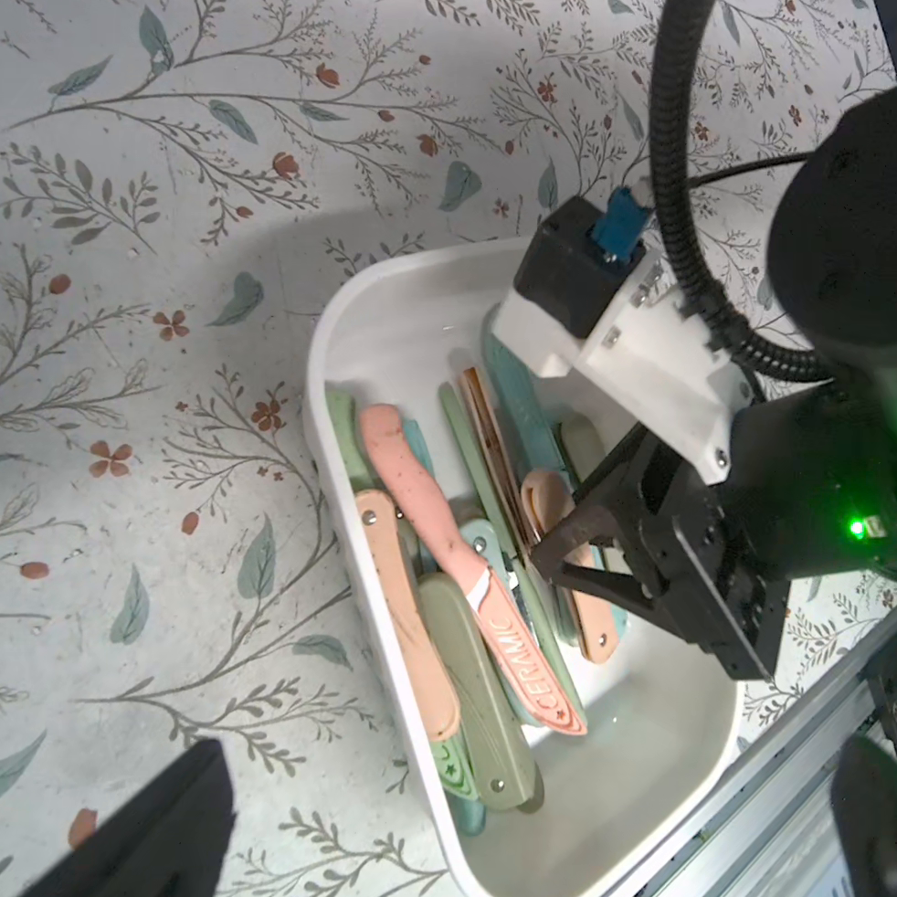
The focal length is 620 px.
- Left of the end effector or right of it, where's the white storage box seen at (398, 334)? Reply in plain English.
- Going by the photo, left.
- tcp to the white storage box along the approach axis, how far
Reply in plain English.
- 22.2 centimetres.
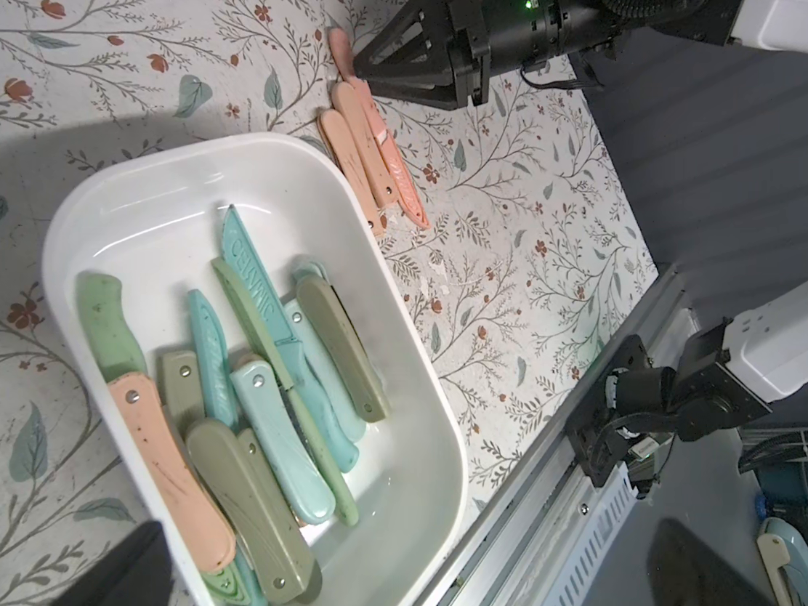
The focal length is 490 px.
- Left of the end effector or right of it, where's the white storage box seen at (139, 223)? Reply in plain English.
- Going by the photo, left.
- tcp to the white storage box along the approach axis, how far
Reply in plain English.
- 18.7 centimetres.
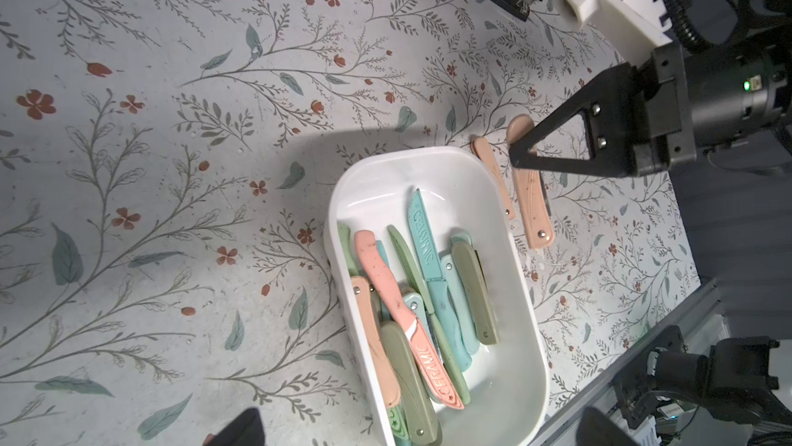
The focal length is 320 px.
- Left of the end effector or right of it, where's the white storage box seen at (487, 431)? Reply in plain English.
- Going by the photo, right.
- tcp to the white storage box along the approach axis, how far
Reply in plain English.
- 12.6 centimetres.
